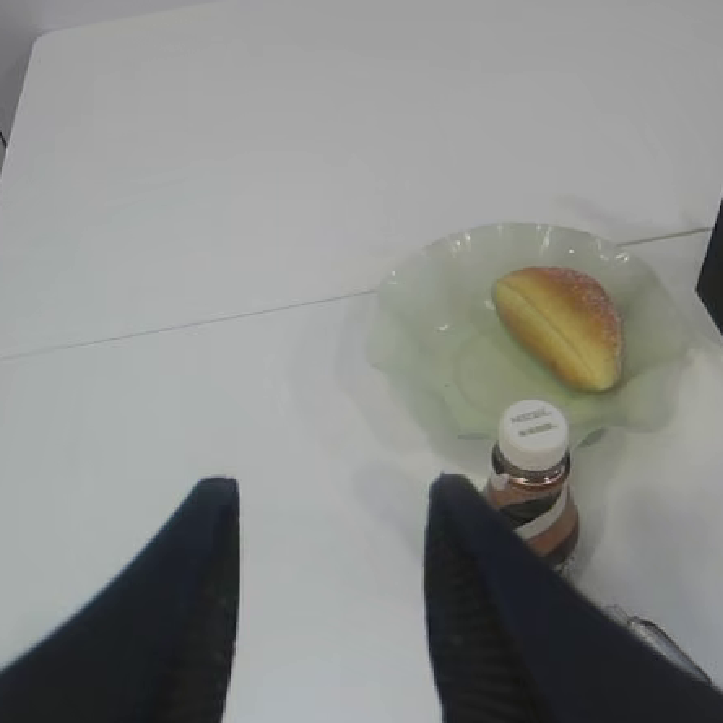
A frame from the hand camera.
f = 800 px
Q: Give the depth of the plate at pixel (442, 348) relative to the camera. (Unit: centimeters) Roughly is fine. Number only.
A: 62
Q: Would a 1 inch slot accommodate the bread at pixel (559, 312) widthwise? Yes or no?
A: No
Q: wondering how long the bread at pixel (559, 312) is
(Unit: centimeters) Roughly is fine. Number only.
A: 10
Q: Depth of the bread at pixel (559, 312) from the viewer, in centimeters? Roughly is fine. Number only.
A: 56
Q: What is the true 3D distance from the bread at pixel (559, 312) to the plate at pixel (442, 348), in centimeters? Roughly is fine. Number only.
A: 10
